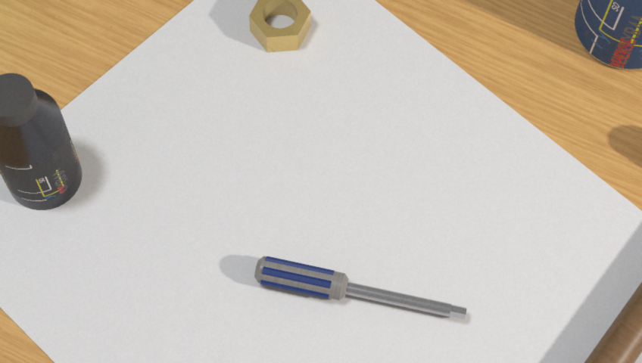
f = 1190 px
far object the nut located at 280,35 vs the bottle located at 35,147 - The nut
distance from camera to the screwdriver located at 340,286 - 76.0 cm
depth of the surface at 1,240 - 79.0 cm
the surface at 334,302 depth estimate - 77.5 cm
